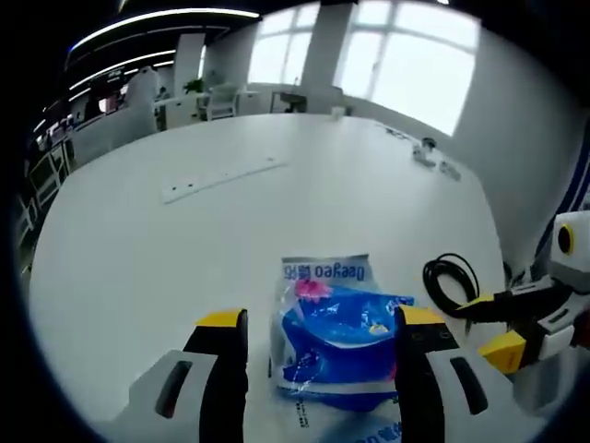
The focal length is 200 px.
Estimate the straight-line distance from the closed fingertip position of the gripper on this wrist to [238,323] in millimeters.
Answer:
56

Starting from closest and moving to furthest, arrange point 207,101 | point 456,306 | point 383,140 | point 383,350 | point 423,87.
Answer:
point 383,350 → point 456,306 → point 383,140 → point 423,87 → point 207,101

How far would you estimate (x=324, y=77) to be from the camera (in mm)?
2243

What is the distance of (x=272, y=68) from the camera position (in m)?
2.715

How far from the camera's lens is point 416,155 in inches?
30.54

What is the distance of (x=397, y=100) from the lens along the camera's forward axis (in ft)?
5.934

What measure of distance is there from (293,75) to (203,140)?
3.056 metres

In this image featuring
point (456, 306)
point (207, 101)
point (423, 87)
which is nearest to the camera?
point (456, 306)

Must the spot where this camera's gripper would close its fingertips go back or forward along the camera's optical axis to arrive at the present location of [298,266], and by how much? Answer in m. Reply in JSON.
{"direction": "forward", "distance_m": 0.077}

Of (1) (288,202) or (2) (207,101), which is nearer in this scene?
(1) (288,202)

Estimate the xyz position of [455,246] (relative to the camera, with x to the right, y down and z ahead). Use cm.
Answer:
(28.5, 4.0, 31.6)

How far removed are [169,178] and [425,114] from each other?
237.1 centimetres

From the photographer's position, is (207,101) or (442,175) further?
(207,101)

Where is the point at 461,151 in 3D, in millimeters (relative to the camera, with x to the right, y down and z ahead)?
(1589, -806, 1546)

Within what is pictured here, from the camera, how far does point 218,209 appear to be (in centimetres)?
27.3

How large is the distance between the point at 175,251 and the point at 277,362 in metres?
0.181

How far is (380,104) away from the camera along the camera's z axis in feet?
6.495

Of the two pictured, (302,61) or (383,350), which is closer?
(383,350)

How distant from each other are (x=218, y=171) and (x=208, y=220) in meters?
0.160

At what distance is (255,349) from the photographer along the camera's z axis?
0.142 meters

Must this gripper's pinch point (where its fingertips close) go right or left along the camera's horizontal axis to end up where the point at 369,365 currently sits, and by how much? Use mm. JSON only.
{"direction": "right", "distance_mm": 48}

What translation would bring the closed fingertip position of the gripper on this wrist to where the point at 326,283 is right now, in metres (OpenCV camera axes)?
(0.016, 0.009, 0.074)

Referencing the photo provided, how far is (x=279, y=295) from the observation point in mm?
178

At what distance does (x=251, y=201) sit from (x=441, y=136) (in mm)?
2232

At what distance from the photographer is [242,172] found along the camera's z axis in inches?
14.56

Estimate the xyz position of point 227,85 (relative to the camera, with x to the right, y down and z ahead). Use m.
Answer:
(-1.283, -2.088, 2.115)

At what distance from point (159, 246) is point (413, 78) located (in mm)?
2573
